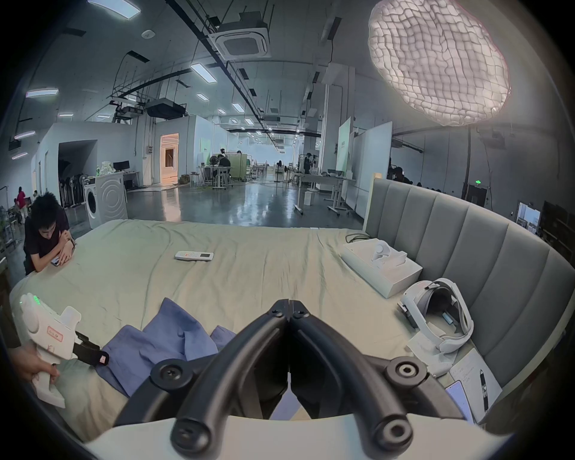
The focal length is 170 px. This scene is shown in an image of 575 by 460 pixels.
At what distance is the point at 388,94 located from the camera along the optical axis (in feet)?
14.827

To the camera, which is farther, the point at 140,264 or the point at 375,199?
the point at 375,199

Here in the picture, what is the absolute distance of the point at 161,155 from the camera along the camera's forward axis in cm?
563.9

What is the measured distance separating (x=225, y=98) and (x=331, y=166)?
5.361 metres

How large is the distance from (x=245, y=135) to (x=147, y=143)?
4365 mm

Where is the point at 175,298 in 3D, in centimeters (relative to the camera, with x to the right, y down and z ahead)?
(-32.2, 19.6, 40.0)

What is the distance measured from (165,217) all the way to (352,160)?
4222 millimetres

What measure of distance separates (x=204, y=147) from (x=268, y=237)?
7.158 m

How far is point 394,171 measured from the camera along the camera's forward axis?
3558 mm

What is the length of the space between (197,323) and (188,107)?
8.407 metres

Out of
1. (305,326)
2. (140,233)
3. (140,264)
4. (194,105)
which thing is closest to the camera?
(305,326)

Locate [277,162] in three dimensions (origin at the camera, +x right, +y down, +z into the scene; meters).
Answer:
(-0.407, -2.709, 6.477)

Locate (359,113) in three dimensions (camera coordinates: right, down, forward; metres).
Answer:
(2.655, -4.280, 4.979)

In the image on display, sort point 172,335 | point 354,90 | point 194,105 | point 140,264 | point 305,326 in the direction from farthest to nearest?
point 194,105
point 354,90
point 140,264
point 172,335
point 305,326

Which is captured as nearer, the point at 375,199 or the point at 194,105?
the point at 375,199

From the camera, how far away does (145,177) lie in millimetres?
5313

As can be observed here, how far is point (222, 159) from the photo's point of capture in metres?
5.794

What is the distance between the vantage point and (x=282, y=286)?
0.518 m

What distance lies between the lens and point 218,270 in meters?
0.557

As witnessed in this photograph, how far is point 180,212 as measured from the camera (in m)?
2.898

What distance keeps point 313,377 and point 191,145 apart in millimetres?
7664

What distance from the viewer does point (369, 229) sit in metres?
0.974

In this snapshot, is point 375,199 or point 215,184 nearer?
point 375,199
